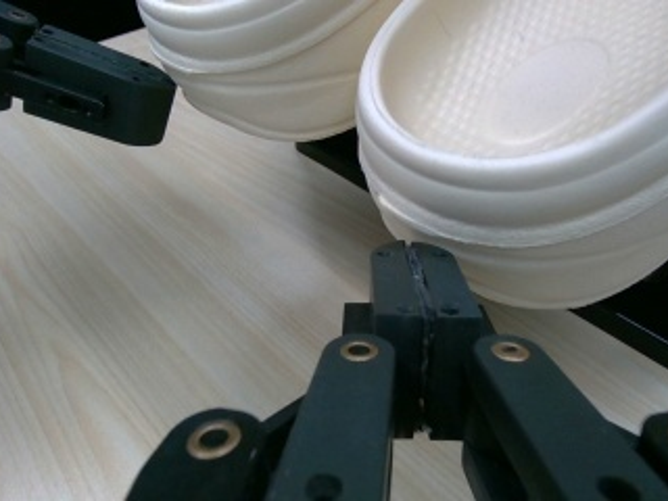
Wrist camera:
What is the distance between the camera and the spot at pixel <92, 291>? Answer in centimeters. It's 23.7 cm away.
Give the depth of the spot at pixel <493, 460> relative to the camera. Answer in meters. I'd say 0.067 m.
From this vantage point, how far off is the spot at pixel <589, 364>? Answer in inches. Approximately 7.5 in.
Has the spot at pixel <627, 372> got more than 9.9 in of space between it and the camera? No
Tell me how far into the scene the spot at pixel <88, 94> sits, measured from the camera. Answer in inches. It's about 5.7 in away.
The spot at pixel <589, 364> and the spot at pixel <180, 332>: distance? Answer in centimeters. Close to 18.6 cm.
